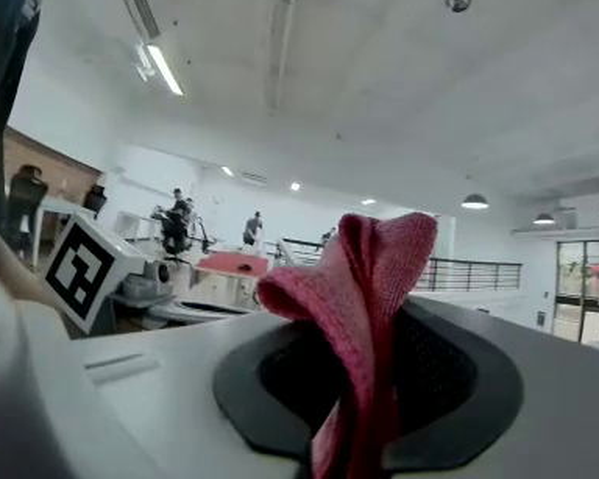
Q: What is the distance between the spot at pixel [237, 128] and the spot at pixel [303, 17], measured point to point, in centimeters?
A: approx. 268.2 cm
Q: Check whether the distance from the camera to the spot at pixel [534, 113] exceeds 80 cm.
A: yes
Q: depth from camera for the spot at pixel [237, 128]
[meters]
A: approx. 4.396 m
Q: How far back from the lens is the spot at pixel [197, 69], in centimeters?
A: approx. 331.3 cm
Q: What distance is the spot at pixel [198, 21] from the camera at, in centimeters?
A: approx. 226.2 cm
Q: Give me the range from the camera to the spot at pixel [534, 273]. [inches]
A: approx. 192.7 in
